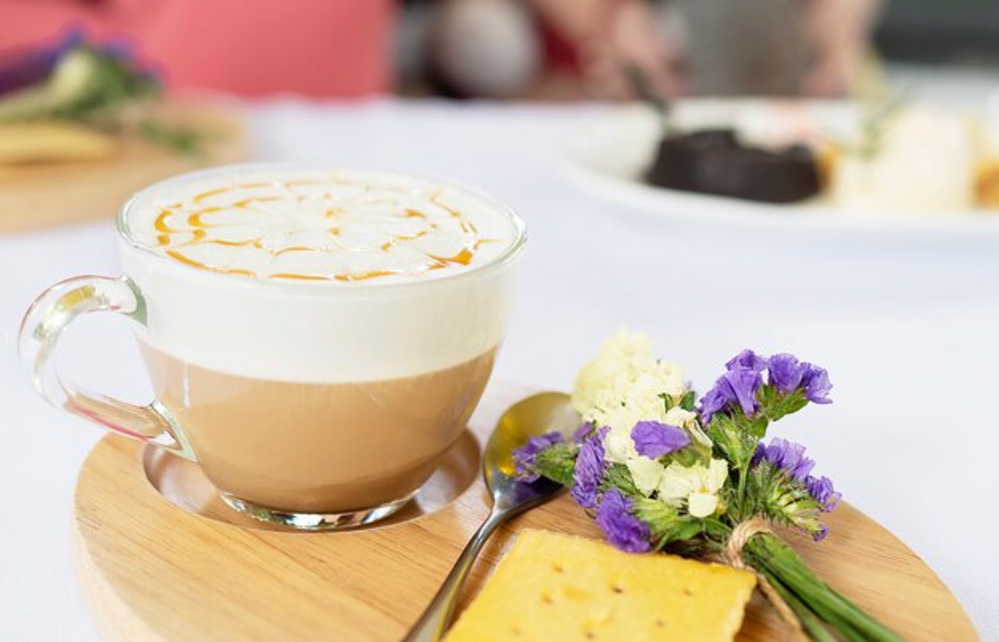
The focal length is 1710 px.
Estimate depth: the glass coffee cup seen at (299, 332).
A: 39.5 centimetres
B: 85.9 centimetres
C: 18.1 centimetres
A
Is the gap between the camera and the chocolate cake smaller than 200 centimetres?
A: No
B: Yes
B
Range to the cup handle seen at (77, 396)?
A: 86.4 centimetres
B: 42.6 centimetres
B
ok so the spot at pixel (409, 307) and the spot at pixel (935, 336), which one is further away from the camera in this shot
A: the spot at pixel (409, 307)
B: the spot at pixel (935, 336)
B
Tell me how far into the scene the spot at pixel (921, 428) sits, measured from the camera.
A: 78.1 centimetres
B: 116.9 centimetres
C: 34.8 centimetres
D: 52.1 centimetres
D
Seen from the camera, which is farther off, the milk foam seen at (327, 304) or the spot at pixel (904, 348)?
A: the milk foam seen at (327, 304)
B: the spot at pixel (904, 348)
B
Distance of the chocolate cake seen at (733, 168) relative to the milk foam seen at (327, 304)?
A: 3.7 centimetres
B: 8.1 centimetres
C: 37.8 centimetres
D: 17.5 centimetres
C
